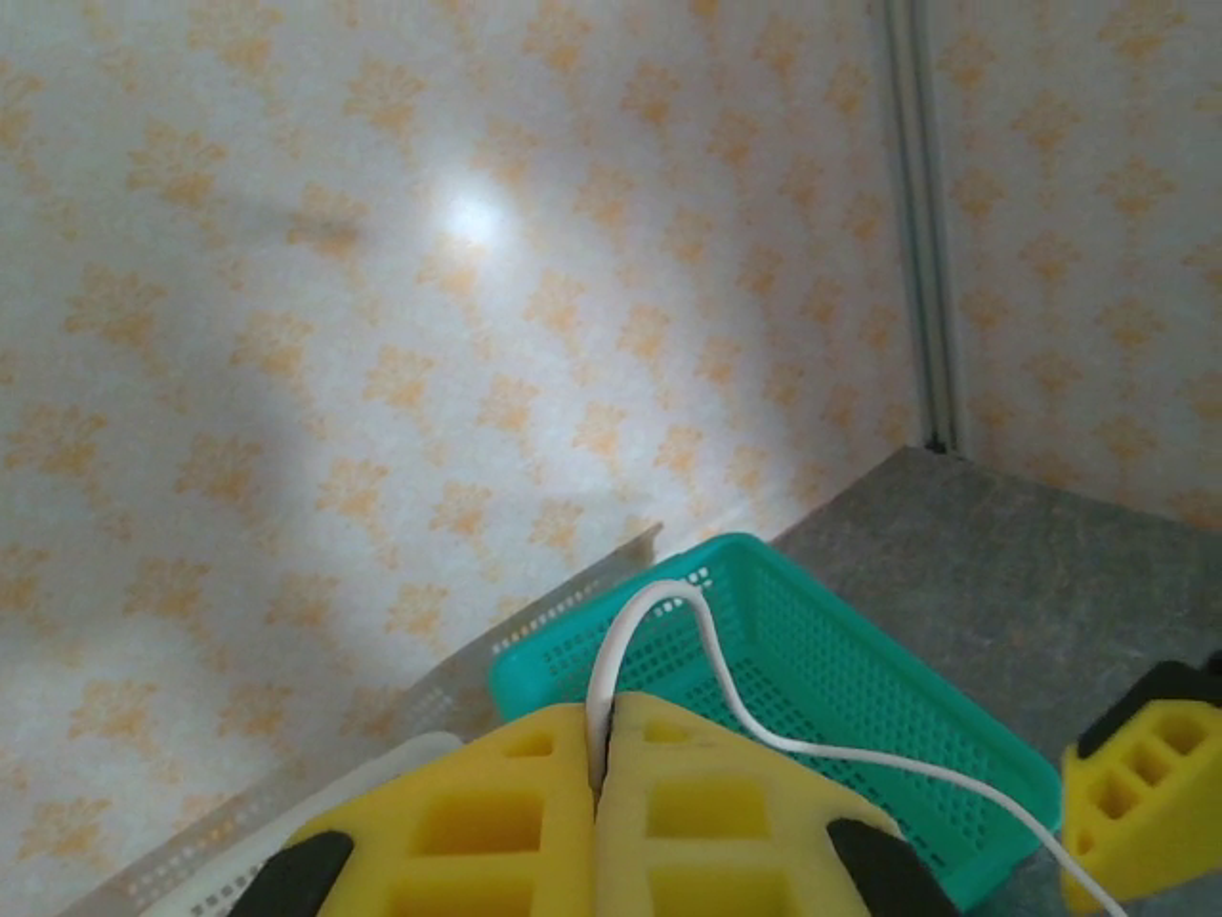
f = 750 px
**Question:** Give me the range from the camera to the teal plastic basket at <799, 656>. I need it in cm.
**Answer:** 62.2 centimeters

